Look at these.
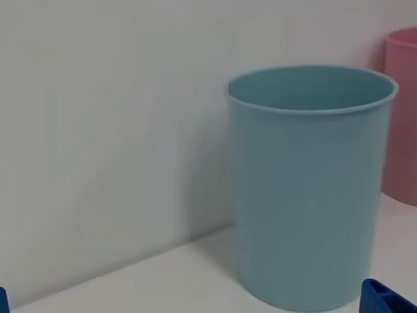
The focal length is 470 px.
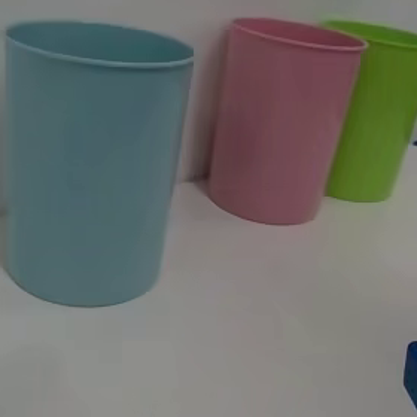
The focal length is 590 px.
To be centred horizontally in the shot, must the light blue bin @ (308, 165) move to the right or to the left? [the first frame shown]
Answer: left
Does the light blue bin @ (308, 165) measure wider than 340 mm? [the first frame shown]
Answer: no
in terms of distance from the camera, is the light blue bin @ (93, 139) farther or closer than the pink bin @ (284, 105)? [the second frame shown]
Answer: closer
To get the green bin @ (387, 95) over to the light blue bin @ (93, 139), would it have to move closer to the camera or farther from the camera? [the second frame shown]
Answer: closer
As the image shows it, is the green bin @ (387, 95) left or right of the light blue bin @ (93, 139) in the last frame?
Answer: right
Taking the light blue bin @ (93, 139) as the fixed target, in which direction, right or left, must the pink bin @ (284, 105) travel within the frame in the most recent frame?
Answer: left
